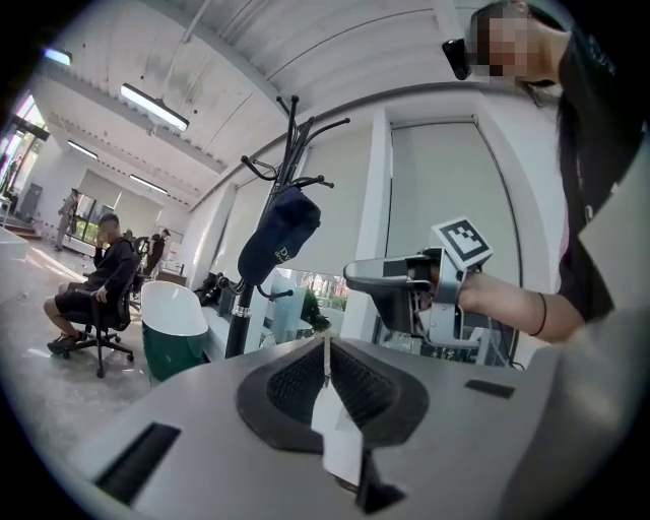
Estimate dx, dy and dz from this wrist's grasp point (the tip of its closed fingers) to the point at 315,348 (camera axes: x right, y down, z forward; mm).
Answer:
(-16, 4, -20)

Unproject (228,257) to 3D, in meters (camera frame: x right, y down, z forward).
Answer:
(-1.405, -0.033, 1.947)

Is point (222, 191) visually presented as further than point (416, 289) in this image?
Yes

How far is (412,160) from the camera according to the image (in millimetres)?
922

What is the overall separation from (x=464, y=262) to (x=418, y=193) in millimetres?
930

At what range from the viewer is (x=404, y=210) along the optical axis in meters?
0.865

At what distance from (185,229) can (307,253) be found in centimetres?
498.6

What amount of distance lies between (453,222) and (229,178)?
346.7 cm

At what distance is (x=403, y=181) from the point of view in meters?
0.917

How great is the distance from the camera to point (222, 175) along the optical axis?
94.76 inches

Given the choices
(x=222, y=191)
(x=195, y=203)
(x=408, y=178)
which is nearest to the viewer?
(x=408, y=178)

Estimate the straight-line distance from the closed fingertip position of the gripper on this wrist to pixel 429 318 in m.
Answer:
0.117

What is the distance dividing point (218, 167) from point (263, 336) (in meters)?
3.104

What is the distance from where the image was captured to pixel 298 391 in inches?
2.78

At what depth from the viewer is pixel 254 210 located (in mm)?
1868

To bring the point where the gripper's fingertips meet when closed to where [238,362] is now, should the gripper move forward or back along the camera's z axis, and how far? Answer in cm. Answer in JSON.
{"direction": "back", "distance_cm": 4.5}

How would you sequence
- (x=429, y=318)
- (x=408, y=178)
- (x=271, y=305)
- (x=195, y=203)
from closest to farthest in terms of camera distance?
(x=429, y=318), (x=408, y=178), (x=271, y=305), (x=195, y=203)

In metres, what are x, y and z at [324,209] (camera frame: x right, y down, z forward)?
(-0.022, -0.375, 1.112)

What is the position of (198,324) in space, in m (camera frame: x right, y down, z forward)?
(-1.143, 0.575, 1.064)

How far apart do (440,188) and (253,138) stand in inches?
95.43

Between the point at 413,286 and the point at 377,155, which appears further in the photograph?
the point at 377,155

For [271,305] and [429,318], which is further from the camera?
[271,305]

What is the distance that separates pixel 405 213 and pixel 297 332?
135.7 cm

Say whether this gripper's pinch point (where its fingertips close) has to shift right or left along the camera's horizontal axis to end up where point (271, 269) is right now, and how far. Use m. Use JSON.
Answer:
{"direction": "left", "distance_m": 0.149}

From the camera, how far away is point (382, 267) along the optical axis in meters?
0.184

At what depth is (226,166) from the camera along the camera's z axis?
239.4 centimetres

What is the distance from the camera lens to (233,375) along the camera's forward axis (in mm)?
54
